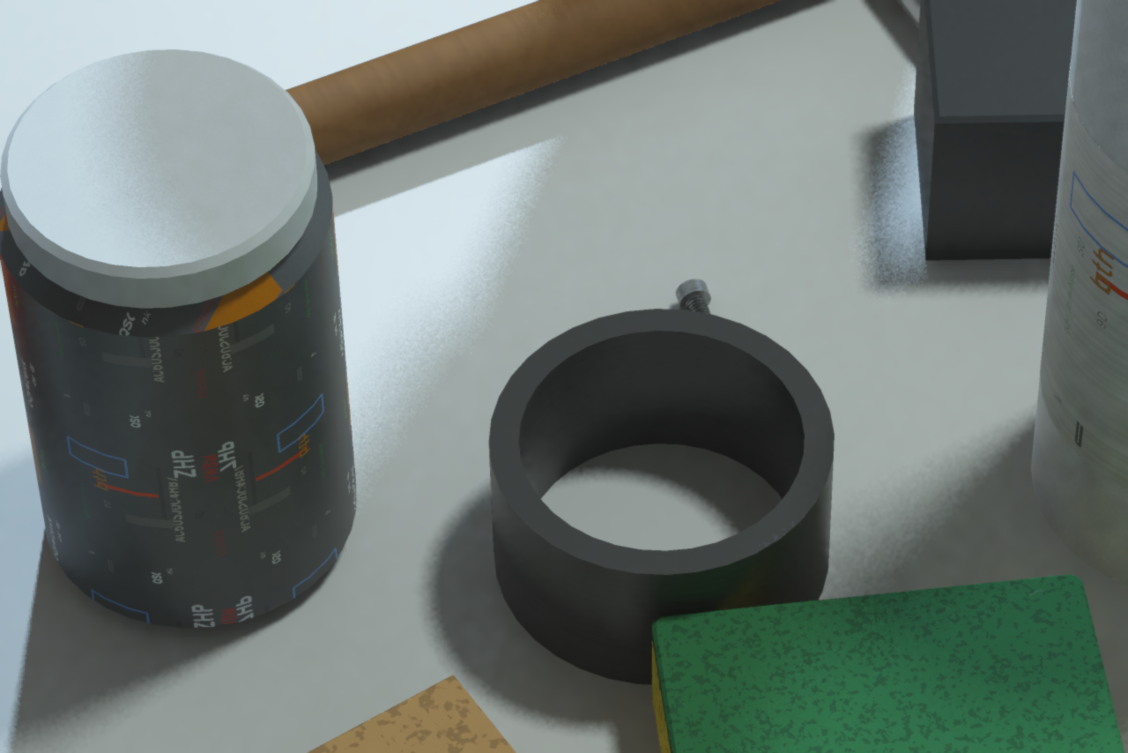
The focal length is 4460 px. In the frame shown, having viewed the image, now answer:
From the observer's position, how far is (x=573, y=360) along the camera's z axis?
1.207 m

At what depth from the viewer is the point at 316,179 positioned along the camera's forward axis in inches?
44.58

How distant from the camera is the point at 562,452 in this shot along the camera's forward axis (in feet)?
4.042

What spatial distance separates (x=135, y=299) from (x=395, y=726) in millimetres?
135

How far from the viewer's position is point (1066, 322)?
3.819ft

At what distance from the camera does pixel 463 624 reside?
120.7cm

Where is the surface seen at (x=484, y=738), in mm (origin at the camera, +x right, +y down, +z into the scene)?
(-21, 93, 1150)

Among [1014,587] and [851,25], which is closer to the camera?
[1014,587]

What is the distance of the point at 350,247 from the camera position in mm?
1297

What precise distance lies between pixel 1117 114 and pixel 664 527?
204 mm

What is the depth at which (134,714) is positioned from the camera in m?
1.189

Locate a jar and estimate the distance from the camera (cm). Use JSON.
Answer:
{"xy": [179, 336], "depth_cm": 111.0}

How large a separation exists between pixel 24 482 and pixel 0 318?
62 mm

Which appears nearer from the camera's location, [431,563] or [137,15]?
[431,563]

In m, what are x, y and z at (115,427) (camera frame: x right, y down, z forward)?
(-0.115, 0.013, 1.140)

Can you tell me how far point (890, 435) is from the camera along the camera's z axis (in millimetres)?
1248

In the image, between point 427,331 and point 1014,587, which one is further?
point 427,331

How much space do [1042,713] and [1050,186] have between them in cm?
18.6
